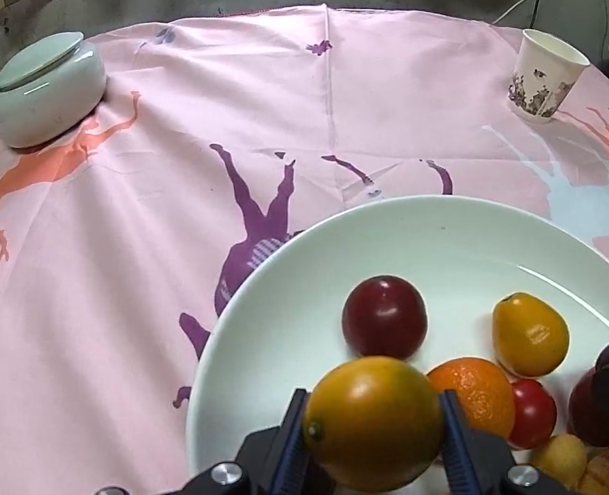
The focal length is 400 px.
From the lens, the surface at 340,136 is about 32 centimeters away.
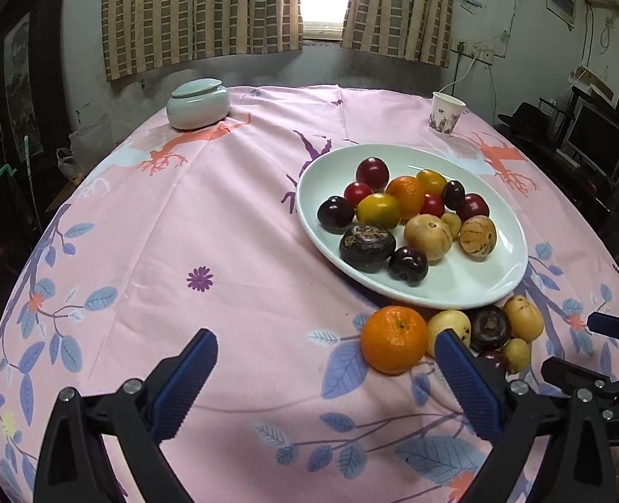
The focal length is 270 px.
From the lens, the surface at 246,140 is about 41 centimeters away.
